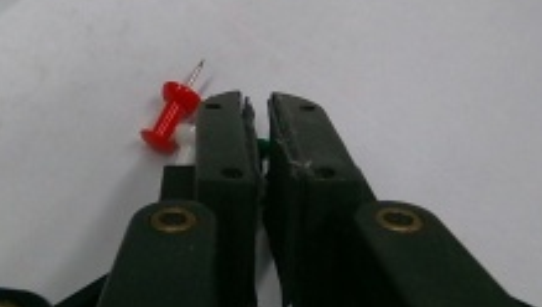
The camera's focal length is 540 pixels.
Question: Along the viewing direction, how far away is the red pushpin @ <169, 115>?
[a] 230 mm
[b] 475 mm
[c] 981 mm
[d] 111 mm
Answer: d

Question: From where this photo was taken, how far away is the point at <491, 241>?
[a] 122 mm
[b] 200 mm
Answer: a

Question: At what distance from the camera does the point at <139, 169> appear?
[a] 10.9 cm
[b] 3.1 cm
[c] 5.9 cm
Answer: a

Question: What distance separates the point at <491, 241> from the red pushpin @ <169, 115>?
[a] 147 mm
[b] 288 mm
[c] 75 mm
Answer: c

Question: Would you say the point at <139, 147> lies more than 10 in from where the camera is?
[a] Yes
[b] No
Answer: b

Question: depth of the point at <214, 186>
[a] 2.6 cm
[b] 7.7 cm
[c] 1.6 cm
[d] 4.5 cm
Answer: b

